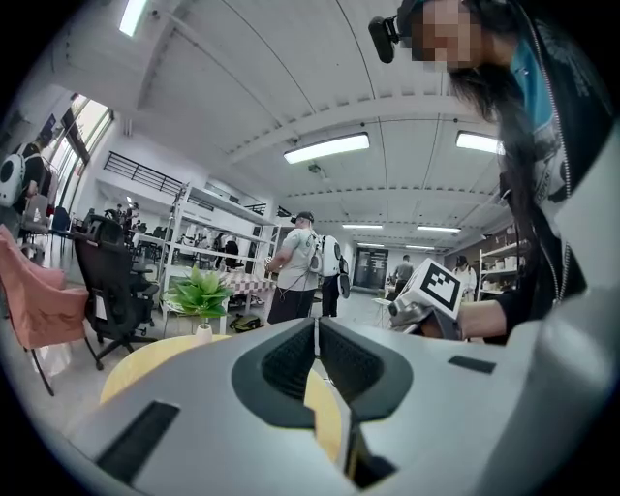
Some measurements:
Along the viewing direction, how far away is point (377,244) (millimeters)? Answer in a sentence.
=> From the viewpoint of this photo, point (377,244) is 5212 mm away.
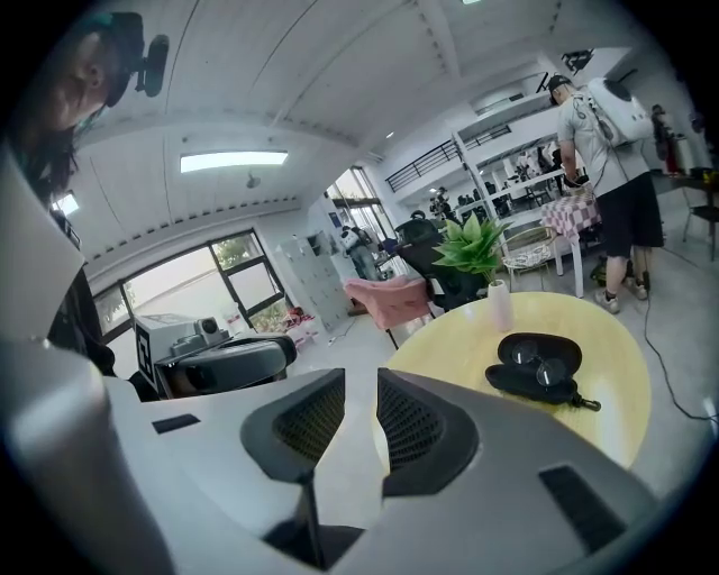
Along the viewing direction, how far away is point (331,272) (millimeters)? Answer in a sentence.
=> From the viewpoint of this photo, point (331,272) is 3396 mm away.
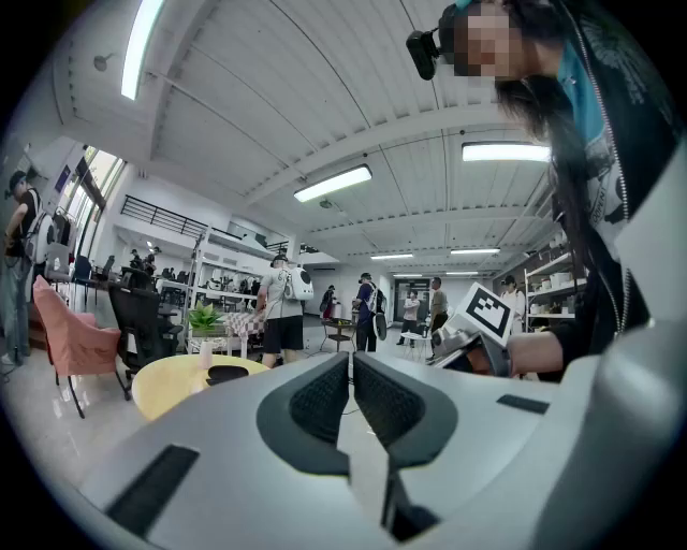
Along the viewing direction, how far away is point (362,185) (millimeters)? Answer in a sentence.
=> From the viewpoint of this photo, point (362,185) is 2330 mm away.
